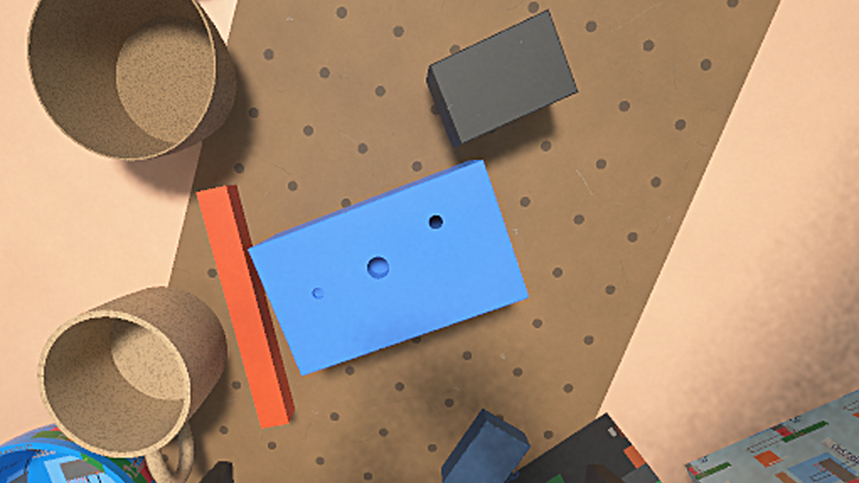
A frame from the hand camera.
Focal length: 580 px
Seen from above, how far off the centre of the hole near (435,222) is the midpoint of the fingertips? 4 centimeters
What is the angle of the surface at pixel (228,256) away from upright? 90 deg
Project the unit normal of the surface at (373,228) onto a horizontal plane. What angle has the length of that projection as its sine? 0 deg
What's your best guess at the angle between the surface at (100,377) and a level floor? 88 deg
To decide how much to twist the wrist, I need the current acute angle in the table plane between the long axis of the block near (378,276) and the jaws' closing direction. 22 deg
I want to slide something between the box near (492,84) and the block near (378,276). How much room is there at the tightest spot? 1 centimeter
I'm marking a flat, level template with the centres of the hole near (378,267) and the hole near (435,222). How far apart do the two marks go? 4 centimeters
